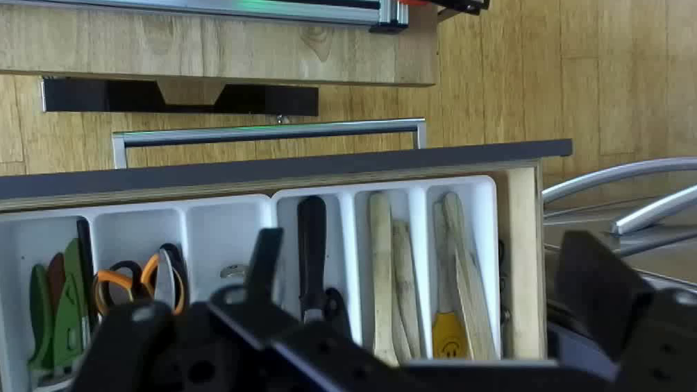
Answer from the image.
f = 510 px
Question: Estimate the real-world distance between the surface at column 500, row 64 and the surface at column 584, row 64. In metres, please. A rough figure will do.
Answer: Around 0.35 metres.

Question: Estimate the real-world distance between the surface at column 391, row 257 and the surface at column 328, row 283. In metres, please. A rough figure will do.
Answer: Around 0.09 metres.

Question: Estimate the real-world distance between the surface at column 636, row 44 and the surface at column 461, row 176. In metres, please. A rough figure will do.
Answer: Around 1.68 metres.

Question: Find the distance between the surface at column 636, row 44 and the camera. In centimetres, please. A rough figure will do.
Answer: Around 196 centimetres.

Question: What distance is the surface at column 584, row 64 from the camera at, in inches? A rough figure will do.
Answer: Around 74 inches.

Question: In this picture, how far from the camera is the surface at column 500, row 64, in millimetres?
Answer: Around 1783 millimetres.

